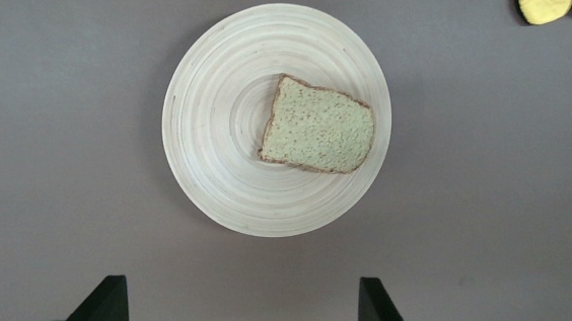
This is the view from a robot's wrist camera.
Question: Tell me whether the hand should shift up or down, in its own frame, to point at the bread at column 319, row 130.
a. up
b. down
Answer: a.

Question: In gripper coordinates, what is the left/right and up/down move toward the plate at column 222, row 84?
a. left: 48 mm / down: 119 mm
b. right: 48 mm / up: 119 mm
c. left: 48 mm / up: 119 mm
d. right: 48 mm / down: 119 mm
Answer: c.

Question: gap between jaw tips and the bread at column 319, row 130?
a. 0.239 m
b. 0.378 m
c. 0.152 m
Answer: b.

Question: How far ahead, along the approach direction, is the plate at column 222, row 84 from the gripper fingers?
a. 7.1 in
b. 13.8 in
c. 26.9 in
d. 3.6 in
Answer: b.

